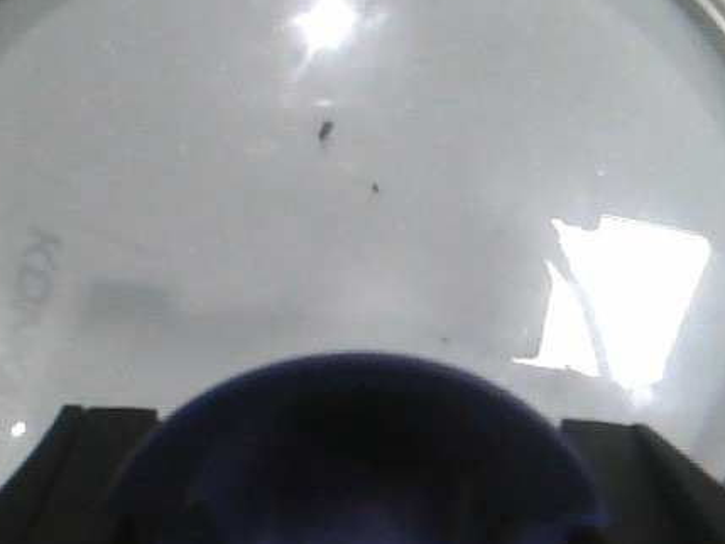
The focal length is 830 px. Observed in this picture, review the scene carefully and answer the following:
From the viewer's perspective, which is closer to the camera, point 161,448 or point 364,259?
point 161,448

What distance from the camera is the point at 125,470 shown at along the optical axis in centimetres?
9.0

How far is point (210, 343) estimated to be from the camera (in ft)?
0.491

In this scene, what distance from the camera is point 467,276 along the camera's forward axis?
0.483 feet

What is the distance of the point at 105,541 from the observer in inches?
3.27

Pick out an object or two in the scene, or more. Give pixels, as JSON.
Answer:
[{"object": "glass lid", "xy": [320, 173]}]

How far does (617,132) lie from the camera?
0.139m

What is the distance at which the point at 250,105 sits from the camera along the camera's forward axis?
5.29 inches

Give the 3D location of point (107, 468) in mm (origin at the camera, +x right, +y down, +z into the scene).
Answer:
(-29, 22, 93)

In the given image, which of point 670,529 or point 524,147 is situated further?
point 524,147

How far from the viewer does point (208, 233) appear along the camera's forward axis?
142mm

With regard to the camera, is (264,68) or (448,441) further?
(264,68)

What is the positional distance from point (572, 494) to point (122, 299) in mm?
87

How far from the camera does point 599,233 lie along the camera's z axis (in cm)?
14.6

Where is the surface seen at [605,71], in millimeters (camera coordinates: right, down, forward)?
(39, -32, 135)

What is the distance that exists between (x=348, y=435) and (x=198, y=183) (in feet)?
0.192

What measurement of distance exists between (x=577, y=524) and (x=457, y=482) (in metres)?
0.014

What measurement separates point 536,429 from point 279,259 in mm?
66
